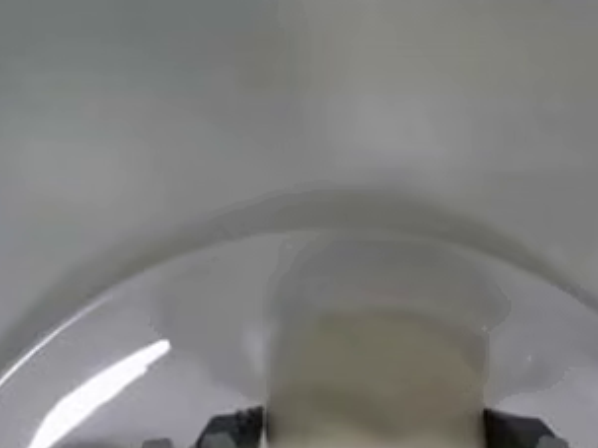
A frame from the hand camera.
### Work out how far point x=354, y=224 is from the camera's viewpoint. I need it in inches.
Somewhere near 10.3 inches.

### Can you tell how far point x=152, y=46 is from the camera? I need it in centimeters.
Point x=152, y=46 sits about 28.6 centimeters away.

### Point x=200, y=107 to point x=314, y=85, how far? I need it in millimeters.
Close to 49 millimeters.

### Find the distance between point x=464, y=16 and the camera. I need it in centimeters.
It's roughly 28.4 centimeters from the lens.

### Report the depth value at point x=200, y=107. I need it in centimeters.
Depth: 27.8 centimeters.

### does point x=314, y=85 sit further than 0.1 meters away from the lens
yep

